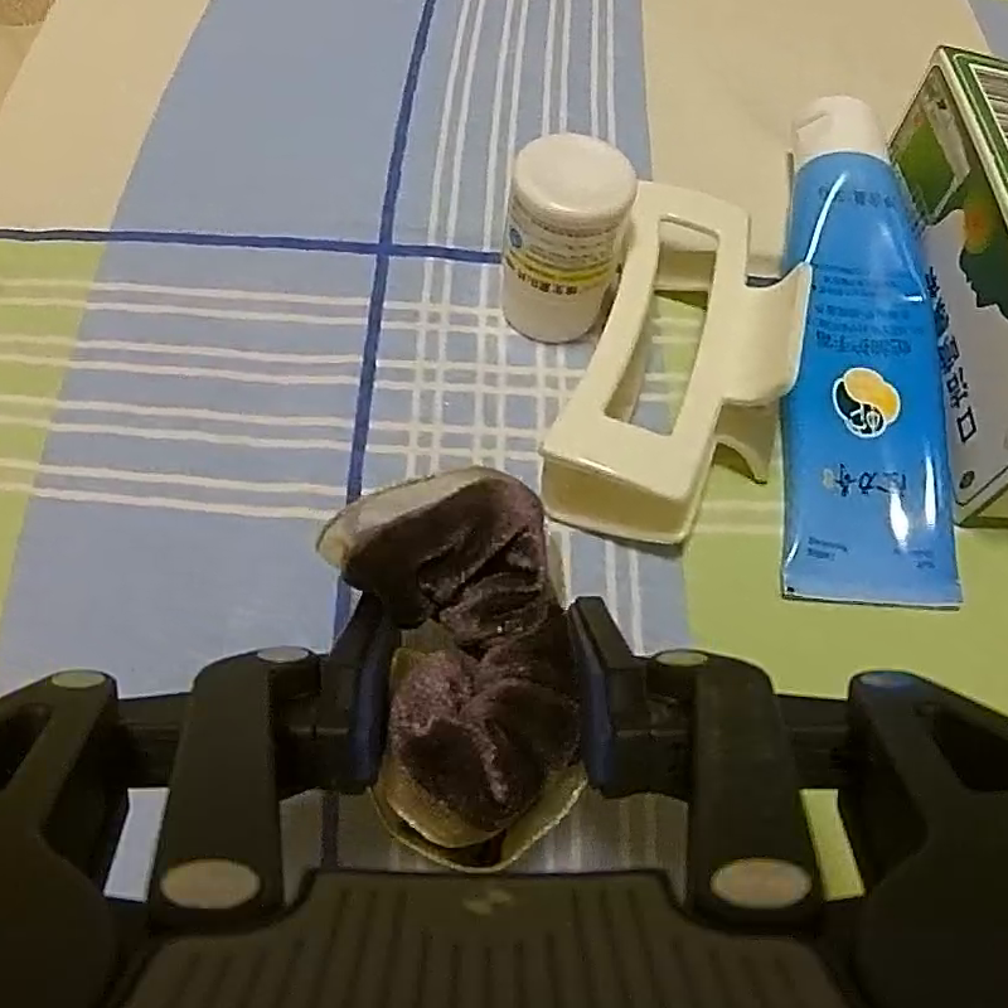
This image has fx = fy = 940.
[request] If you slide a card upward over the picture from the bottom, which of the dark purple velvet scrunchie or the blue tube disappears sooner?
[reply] the dark purple velvet scrunchie
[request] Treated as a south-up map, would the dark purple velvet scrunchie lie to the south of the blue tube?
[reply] no
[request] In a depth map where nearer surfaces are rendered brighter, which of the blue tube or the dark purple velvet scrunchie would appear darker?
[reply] the blue tube
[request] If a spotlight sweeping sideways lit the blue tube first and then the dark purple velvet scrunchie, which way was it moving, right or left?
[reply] left
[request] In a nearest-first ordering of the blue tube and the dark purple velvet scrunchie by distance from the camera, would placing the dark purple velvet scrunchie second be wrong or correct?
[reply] wrong
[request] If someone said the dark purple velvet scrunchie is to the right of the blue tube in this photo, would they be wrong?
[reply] yes
